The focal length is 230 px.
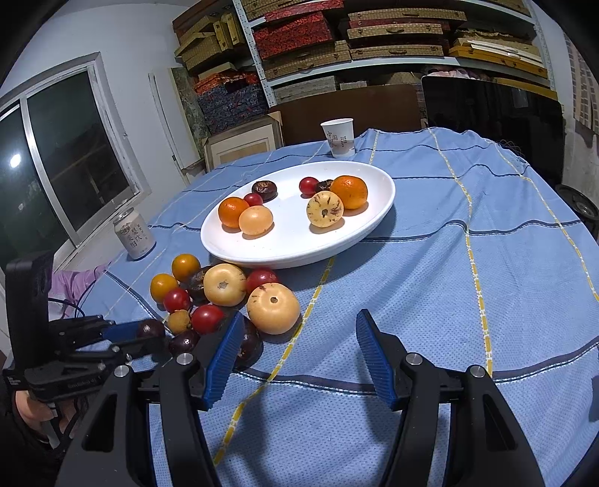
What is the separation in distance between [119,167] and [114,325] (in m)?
1.448

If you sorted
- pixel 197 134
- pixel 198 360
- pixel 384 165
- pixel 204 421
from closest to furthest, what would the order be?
pixel 198 360 < pixel 204 421 < pixel 384 165 < pixel 197 134

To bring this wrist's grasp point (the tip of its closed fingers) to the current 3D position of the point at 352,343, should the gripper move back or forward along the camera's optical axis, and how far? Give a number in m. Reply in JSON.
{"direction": "forward", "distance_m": 0.024}

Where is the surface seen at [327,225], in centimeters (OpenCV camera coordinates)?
(2.9, -3.3, 25.4)

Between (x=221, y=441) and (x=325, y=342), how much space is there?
0.109 meters

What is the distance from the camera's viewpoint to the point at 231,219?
297 millimetres

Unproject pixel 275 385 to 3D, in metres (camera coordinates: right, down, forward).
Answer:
(-0.018, 0.091, 0.143)

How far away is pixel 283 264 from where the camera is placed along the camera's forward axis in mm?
204

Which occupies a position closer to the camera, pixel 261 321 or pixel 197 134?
pixel 261 321

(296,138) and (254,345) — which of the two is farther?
(296,138)

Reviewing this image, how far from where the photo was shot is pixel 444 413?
0.094 m

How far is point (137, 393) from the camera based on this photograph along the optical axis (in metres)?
0.057

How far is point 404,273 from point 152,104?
1.745 meters

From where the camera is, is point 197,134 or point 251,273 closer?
point 251,273

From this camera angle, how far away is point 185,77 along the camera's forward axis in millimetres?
1192

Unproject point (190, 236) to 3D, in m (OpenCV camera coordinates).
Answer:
(-0.190, -0.032, 0.364)

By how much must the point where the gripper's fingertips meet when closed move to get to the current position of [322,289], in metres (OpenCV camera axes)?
(0.018, -0.006, 0.077)

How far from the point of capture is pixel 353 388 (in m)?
0.129

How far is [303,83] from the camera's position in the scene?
43.74 inches

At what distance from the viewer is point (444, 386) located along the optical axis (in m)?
0.063

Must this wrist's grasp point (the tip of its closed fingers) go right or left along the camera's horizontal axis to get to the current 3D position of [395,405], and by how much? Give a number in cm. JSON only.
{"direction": "right", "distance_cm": 3.1}

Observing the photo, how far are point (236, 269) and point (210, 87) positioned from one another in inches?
69.80

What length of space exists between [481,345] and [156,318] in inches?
12.72

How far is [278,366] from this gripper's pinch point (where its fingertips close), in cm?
5.7

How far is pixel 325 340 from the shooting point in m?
0.165

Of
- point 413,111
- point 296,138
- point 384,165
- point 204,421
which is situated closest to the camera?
point 204,421

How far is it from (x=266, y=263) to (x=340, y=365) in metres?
0.103
